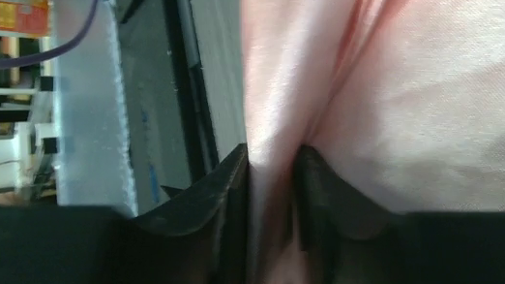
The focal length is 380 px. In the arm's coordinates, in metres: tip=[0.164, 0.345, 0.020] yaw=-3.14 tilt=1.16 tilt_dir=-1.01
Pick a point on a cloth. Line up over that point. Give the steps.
Cloth: pixel (418, 33)
Where the gripper would land: (298, 154)
Error right in the picture: about 0.056 m
Error up in the picture: about 0.040 m
Picture right, in the arm's axes = (cos(yaw), sin(yaw)) = (cos(-3.14), sin(-3.14)) = (-1.000, -0.002)
Picture up, in the arm's axes = (-sin(yaw), cos(yaw)) = (0.002, -1.000)
Move = error right * picture right + error up * picture up = 0.056 * (-1.000, -0.002) + 0.040 * (0.002, -1.000) = (-0.056, -0.040) m
Target = tip + move = (0.164, 0.345) + (-0.056, -0.040) = (0.108, 0.305) m
Length of the move = sqrt((-0.056)^2 + (-0.040)^2) = 0.069 m
Lined up to begin with (within 0.02 m)? 0.069 >= 0.02, so no
